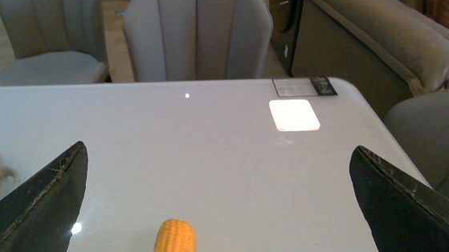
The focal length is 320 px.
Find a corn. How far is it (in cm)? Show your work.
Location: (174, 245)
Edge pixels: (154, 245), (195, 248)
Span in the image = √((195 - 154)² + (248 - 245)²) = 41 px
Real span ≈ 4.9 cm
Distance from the camera = focal length · real span / span in the image = 320 · 4.9 / 41 = 38.2 cm
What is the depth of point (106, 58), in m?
1.453
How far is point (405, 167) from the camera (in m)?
0.551
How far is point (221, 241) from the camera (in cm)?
43.4
